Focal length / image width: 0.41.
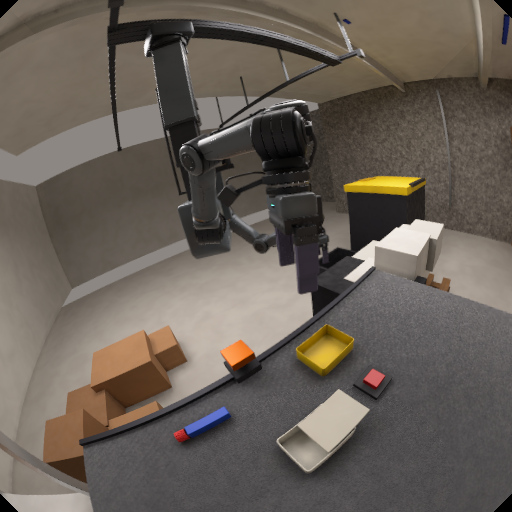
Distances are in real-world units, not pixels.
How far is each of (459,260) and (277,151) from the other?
3.412 metres

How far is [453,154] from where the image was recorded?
2.293 metres

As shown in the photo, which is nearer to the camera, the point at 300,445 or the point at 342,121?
the point at 300,445

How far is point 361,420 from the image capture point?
387 mm

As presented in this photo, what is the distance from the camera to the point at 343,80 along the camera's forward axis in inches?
104.26

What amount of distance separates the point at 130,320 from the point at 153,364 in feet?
5.226

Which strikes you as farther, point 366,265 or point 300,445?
point 366,265

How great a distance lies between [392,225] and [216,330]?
2367 mm

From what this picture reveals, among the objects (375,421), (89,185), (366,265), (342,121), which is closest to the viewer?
(375,421)

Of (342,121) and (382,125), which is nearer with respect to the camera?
(382,125)

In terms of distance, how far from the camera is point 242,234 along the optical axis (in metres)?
1.217

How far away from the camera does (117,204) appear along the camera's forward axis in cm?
486.0

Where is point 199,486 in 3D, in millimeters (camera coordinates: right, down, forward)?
(-141, 577, 283)

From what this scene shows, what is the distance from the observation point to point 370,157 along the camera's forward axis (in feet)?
12.681

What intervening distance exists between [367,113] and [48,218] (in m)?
8.374

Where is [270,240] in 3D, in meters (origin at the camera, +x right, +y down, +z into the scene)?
(0.080, -0.085, 1.151)

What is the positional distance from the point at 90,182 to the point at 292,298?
584.1 centimetres

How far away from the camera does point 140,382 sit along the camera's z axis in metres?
1.315

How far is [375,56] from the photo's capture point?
162.5cm

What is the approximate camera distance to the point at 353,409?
0.385 m

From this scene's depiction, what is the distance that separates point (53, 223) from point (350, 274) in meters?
6.770

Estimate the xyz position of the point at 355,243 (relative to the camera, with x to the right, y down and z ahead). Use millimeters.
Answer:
(1398, -176, 2733)

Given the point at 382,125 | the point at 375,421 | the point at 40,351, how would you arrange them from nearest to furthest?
the point at 375,421 → the point at 40,351 → the point at 382,125
